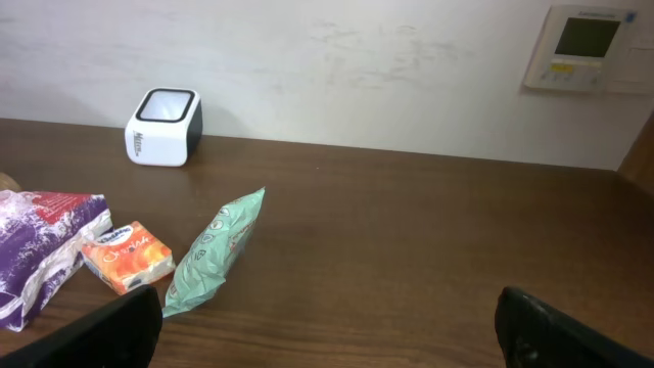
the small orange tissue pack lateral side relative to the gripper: Left.
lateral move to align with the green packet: 0.098 meters left.
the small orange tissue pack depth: 0.299 meters.
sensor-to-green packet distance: 0.264 meters.
